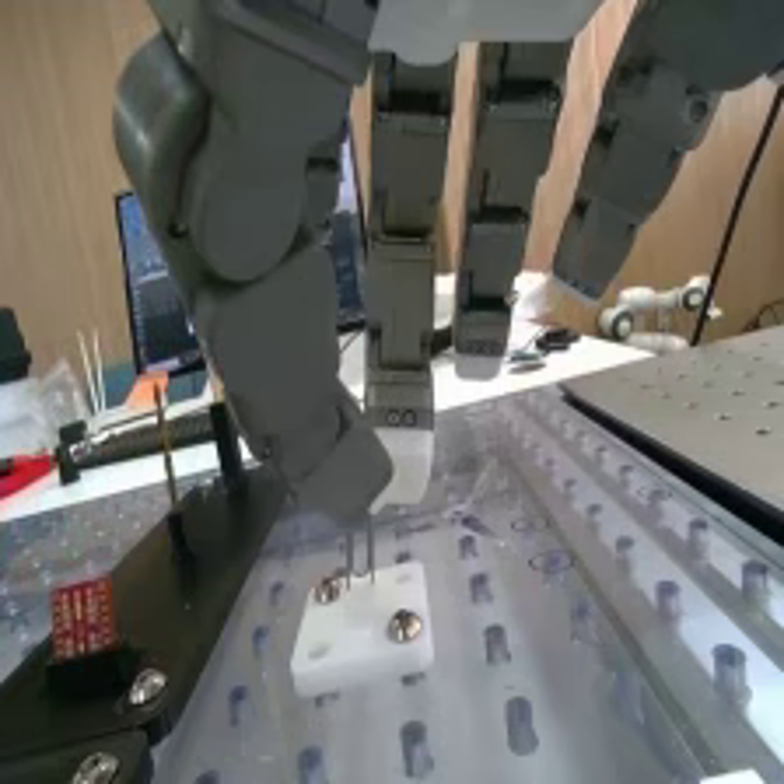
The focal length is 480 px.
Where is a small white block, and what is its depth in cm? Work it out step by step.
Location: (344, 642)
Edges: (296, 644), (429, 614)
Apparent size = √((429 − 296)² + (644 − 614)²) = 136 px
True size ≈ 3.9 cm
Distance = focal length × true size ÷ apparent size = 480 × 3.9 ÷ 136 = 13.8 cm
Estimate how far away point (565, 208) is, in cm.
243.4
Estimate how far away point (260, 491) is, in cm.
26.9
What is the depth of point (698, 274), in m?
2.63
